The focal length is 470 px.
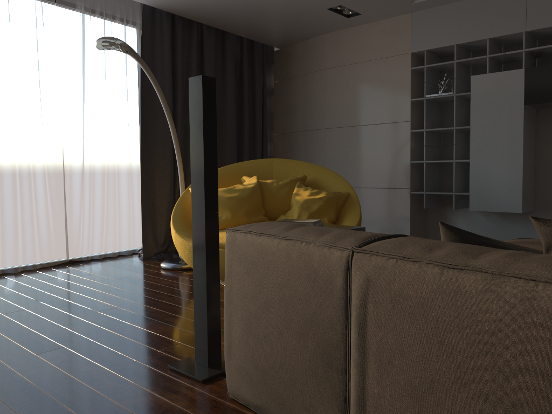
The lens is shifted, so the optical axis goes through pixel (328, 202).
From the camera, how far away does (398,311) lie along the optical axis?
3.65 feet

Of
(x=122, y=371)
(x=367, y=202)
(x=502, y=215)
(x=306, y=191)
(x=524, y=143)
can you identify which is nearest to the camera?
(x=122, y=371)

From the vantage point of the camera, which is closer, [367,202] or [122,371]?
[122,371]

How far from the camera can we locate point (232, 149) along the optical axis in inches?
227

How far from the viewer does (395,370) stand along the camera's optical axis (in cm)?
110

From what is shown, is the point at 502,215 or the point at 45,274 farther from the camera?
the point at 502,215

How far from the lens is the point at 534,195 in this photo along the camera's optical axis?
454 cm

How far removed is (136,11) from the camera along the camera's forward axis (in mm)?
5064

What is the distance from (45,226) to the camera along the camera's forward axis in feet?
14.2

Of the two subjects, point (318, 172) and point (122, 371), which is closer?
point (122, 371)

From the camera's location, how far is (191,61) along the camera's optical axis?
17.2ft

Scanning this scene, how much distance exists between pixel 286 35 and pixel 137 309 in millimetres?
3786

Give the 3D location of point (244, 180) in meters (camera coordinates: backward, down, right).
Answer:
(-4.16, -0.19, -0.73)

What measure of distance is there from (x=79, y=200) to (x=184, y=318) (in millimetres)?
2427

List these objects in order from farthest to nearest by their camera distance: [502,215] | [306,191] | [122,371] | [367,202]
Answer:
1. [367,202]
2. [502,215]
3. [306,191]
4. [122,371]

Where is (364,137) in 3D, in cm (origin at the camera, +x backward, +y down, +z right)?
(-529, -73, 40)

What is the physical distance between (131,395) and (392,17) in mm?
4392

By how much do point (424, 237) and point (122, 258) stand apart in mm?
3203

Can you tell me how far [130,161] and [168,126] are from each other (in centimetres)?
59

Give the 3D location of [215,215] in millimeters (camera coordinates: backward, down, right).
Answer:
(-2057, 57, -487)

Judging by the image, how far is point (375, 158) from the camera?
5.21 metres

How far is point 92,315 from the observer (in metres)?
2.89

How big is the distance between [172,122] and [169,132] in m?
0.88
